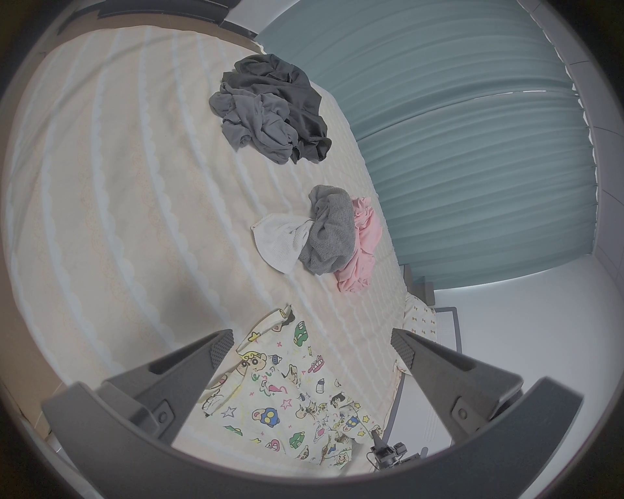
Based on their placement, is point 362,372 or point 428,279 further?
point 428,279

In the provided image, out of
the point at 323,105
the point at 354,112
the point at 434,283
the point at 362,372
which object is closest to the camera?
the point at 362,372

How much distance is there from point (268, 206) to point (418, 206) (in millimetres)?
1425

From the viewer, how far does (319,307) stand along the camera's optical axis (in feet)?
1.28

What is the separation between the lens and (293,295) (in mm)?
330

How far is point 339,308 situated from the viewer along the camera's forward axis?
1.500ft

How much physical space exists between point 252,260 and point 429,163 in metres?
1.48

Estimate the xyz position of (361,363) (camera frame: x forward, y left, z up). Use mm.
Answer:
(506, -176, -400)

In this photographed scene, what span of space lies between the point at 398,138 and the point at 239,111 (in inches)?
52.60

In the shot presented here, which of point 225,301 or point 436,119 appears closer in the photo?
point 225,301

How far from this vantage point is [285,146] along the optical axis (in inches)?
13.04

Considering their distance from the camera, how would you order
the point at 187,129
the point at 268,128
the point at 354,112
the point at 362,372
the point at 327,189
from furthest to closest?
the point at 354,112
the point at 362,372
the point at 327,189
the point at 268,128
the point at 187,129

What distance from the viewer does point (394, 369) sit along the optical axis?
830 millimetres

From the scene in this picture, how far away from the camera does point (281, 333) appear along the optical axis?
0.27 metres

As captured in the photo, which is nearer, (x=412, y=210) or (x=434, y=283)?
(x=412, y=210)

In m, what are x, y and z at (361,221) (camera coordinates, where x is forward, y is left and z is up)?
(0.401, -0.124, 0.068)

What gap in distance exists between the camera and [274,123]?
28.9 centimetres

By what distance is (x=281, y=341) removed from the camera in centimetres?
26.2

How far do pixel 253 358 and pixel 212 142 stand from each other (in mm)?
361

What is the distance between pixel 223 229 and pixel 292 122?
11.67 inches

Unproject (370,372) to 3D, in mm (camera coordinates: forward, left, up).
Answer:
(560, -239, -494)

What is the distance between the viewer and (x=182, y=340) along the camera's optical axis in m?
0.16

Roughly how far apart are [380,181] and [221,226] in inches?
56.43
